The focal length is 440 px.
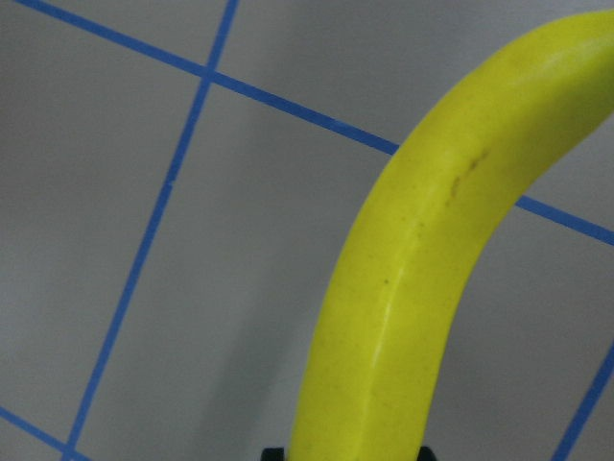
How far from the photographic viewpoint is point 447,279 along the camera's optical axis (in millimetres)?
105

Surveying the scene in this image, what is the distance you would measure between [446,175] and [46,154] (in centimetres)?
45.7

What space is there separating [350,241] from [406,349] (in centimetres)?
2.9

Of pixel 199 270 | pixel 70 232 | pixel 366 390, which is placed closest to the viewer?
pixel 366 390

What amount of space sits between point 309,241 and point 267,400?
0.497ft

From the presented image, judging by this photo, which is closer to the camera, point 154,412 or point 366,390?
point 366,390

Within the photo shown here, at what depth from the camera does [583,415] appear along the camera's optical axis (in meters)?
0.346

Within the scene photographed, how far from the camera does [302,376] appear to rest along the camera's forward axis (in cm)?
39.5

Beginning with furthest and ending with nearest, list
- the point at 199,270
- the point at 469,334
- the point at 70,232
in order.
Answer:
the point at 70,232
the point at 199,270
the point at 469,334

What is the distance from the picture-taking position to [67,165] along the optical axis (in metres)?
0.442

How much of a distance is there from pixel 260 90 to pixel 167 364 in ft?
0.890

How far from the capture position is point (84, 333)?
17.48 inches

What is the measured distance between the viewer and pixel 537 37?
110 millimetres

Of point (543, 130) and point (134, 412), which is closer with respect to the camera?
point (543, 130)

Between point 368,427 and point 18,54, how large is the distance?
517 millimetres

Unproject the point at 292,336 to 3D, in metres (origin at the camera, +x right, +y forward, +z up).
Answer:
(-0.013, 0.397, -0.096)

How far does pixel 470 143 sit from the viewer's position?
4.12 inches

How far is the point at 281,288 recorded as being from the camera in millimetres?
398

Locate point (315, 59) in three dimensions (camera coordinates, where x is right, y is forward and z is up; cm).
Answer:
(0.7, 38.3, 14.7)

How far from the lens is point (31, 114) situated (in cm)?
44.9

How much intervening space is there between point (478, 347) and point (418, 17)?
0.901 feet

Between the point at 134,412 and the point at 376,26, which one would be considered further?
the point at 134,412

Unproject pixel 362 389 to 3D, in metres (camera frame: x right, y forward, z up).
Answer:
(0.012, 0.100, -0.036)
